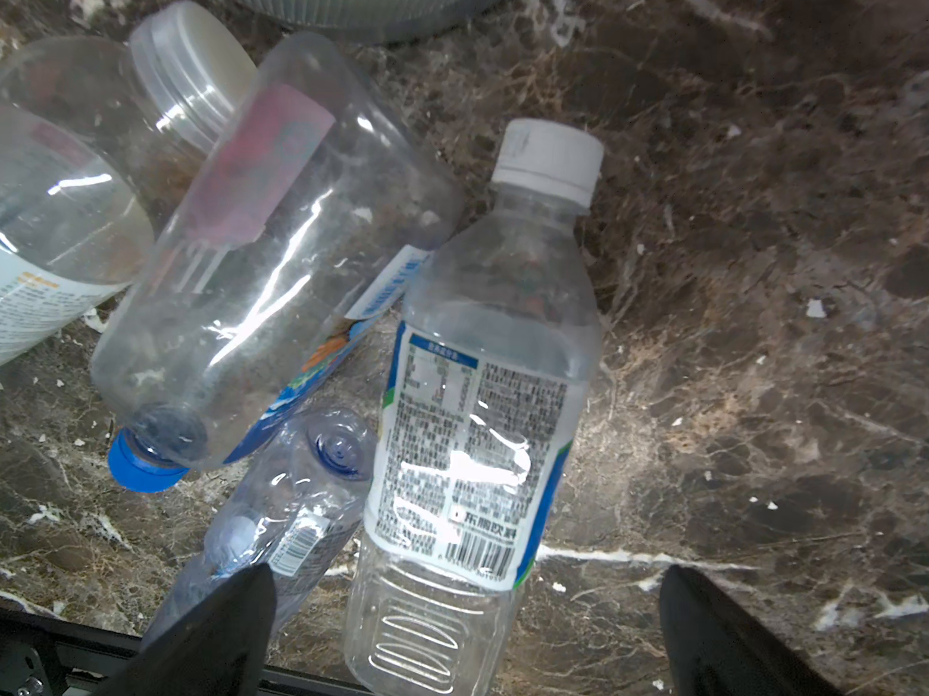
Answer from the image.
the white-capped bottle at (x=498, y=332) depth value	0.11 meters
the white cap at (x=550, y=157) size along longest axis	0.03 meters
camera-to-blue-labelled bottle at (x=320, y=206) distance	0.11 meters
